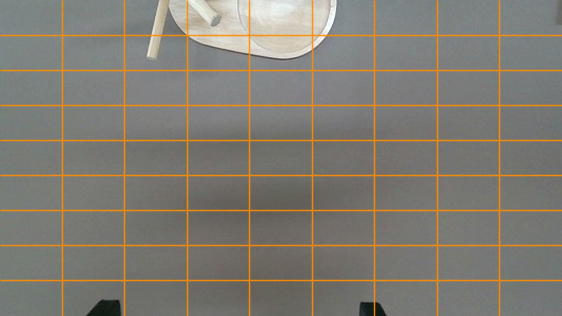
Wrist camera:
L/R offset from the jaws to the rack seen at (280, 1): 2.6 centimetres to the right
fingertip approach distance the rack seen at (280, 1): 37.3 centimetres
